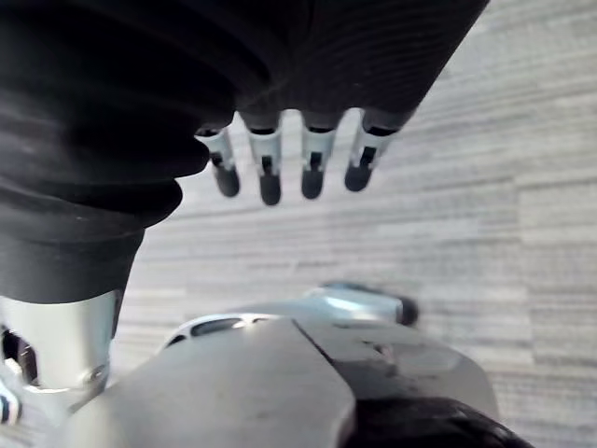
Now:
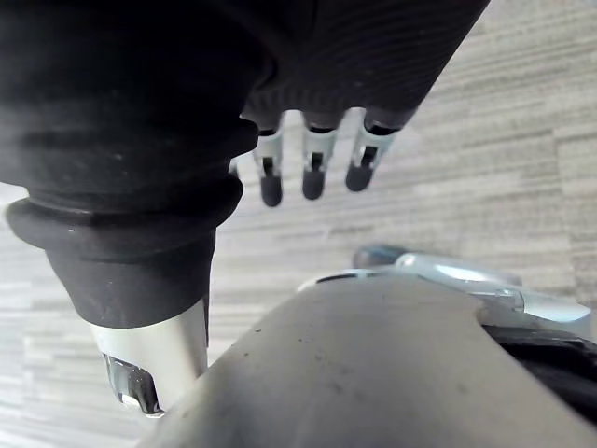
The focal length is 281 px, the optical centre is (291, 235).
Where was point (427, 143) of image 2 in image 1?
[391, 184]
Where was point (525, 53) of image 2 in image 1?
[490, 99]
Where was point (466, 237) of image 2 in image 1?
[424, 280]
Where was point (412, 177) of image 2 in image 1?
[375, 217]
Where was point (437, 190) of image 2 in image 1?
[398, 231]
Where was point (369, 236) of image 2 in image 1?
[333, 271]
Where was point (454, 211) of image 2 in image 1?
[414, 253]
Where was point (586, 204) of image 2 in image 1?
[545, 254]
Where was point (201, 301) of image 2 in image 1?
on the gripper
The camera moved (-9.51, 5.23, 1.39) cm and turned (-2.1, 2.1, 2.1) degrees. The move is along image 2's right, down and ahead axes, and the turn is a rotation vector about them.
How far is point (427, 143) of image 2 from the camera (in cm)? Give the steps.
Same point in image 1: (391, 184)
Lens distortion: small
Corrected for the turn = (391, 184) rotated by (2.1, -2.1, -2.1) degrees = (378, 171)
Shift in x = 378 − 427 = -49 px
Pixels from centre = 378 − 291 = 87 px
Depth = (focal length × move right − pixels from centre × move ahead) / shift = (281 × (-9.51) − 87 × 1.39) / (-49) = (-2672.31 − 120.93) / (-49) = -2793.24 / (-49) = 57.0 cm
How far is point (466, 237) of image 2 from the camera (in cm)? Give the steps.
Same point in image 1: (424, 280)
Lens distortion: small
Corrected for the turn = (424, 280) rotated by (2.1, -2.1, -2.1) degrees = (412, 264)
Shift in x = 412 − 466 = -54 px
Pixels from centre = 412 − 291 = 121 px
Depth = (focal length × move right − pixels from centre × move ahead) / shift = (281 × (-9.51) − 121 × 1.39) / (-54) = (-2672.31 − 168.19) / (-54) = -2840.5 / (-54) = 52.6 cm
